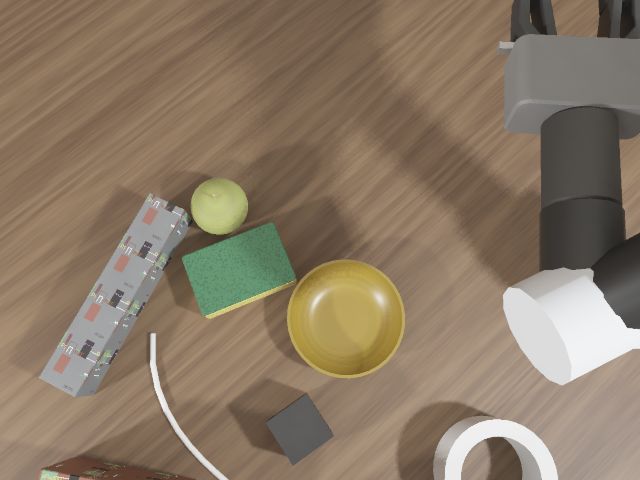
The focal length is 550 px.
> Report the point-to-point distance between the block at 299,429 and the bowl at 346,318. Round it.
13 centimeters.
> Is the camera more than 39 centimeters away from the block at 299,429?
Yes.
> How far is the sponge at 239,270 to the box at 117,298? Round it.
12 centimeters.
> Find the depth of pixel 534,143. Round it.
64 centimeters.
> Give me the range from the camera to the box at 117,298. Round it.
54 centimeters.
> I'd like the distance from the camera to the sponge at 239,270. Round it.
57 centimeters.
> What is the direct line distance between pixel 231,246 and pixel 423,339? Round it.
23 centimeters.
